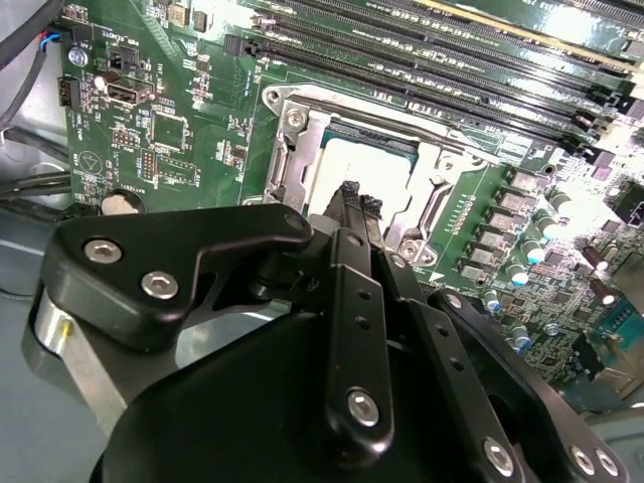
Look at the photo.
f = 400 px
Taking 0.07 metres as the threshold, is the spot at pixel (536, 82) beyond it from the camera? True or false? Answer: true
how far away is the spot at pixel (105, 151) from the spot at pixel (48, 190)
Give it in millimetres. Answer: 54 millimetres
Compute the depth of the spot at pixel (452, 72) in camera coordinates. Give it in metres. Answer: 0.158 metres
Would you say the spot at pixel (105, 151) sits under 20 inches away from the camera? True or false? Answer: true
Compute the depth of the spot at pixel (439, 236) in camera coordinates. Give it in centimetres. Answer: 19.9 centimetres
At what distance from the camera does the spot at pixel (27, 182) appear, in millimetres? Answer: 220 millimetres
